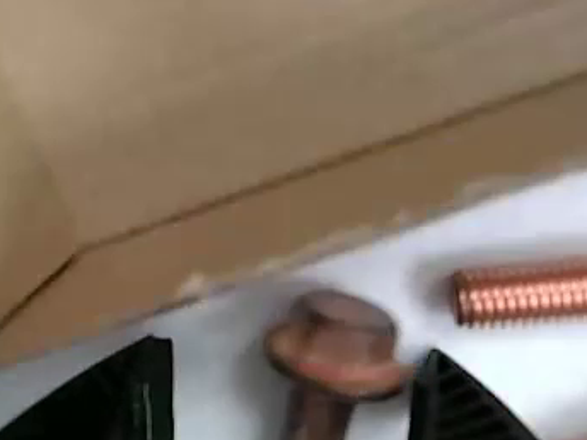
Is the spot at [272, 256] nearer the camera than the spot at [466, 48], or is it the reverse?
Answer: spot at [272, 256]
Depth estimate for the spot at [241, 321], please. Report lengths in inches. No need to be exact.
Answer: 5
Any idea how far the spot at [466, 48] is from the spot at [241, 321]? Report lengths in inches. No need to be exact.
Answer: 2
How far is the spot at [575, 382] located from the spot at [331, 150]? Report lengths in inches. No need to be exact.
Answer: 2
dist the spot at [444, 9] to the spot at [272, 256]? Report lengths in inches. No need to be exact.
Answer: 2
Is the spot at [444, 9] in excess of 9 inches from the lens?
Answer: no
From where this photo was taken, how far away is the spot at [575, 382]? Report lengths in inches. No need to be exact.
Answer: 5
